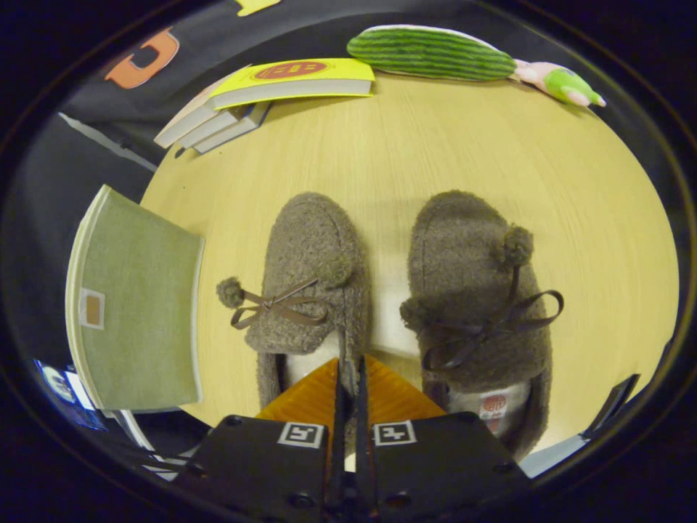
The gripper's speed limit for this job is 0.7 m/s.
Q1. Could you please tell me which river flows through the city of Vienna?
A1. The Danube flows through Vienna.

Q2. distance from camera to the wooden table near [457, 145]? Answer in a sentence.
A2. The camera depth at the wooden table near [457, 145] is 212 millimeters.

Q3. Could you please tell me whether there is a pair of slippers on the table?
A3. Yes, there is.

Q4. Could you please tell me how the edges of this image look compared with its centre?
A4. Dark and curved, fisheye-like

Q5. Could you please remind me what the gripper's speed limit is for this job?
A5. 0.7 m/s

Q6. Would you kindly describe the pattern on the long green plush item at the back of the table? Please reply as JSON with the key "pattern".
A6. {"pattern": "stripes"}

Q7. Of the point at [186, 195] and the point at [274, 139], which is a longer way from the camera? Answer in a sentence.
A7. When the point at [186, 195] and the point at [274, 139] are compared by camera distance, the farther is the point at [186, 195].

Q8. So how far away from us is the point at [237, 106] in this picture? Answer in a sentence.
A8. Relative to the camera, the point at [237, 106] sits at a depth of 305 millimeters.

